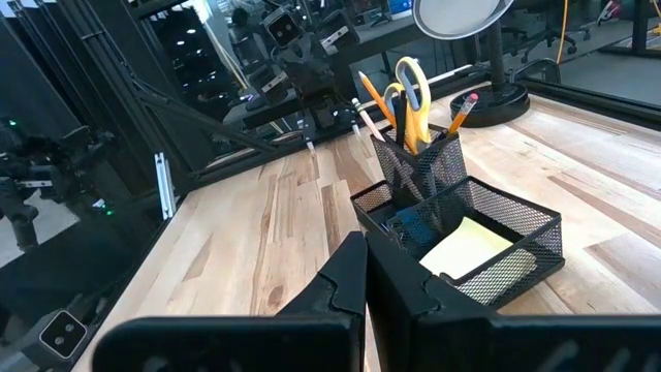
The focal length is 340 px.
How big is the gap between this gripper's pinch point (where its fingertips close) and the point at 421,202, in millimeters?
231

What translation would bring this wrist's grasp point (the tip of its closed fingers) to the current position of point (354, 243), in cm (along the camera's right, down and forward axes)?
(-0.5, -0.3, -1.5)

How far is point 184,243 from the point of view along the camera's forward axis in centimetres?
55.1

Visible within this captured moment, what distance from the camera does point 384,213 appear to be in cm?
42.0

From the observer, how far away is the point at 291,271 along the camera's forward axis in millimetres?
392

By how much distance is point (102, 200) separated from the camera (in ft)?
2.562

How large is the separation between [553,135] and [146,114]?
726 millimetres

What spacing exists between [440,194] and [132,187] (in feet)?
2.467

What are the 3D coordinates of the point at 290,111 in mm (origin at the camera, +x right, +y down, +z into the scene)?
(-101, -171, 751)

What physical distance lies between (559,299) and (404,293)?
0.816ft

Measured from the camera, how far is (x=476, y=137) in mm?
521

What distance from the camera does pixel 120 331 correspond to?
0.112 ft

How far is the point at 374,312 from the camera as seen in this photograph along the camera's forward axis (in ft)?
0.293

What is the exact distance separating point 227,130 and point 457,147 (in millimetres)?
546

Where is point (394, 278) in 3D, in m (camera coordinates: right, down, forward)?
(0.013, 0.020, 0.072)

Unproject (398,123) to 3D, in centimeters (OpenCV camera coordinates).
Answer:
(6.9, -7.0, 36.8)

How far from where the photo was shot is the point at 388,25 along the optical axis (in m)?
1.040

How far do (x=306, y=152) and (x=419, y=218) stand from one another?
0.440m

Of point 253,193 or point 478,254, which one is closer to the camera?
point 478,254

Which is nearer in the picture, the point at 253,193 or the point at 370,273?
the point at 370,273

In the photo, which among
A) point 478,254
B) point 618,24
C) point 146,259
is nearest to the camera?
point 478,254

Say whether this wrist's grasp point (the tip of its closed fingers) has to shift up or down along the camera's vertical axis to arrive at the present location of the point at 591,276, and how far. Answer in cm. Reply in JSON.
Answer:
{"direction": "down", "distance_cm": 5.0}

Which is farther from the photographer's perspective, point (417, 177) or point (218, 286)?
point (218, 286)

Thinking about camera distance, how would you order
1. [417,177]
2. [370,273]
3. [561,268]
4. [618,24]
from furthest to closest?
[618,24] → [417,177] → [561,268] → [370,273]

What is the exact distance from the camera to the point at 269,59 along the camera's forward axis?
0.561 meters

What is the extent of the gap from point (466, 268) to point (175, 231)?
511 mm

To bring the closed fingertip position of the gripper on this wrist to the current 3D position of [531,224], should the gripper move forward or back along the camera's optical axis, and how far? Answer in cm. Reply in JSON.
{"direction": "forward", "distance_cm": 17.1}
